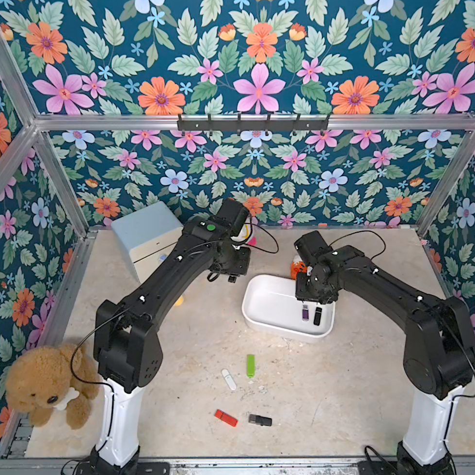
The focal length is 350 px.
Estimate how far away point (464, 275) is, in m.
1.055
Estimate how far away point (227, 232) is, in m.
0.655
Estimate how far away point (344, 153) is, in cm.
104.9
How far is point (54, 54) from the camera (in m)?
0.835
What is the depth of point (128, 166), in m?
1.081
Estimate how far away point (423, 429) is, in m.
0.605
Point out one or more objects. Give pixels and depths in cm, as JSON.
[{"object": "red usb drive", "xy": [229, 419], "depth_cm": 83.6}, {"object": "black silver usb drive", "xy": [256, 419], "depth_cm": 83.2}]
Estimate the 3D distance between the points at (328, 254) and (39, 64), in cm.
81.2
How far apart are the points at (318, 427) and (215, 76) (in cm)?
87.9
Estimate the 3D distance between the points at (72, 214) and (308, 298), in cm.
83.9
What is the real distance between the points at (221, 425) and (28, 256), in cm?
68.4
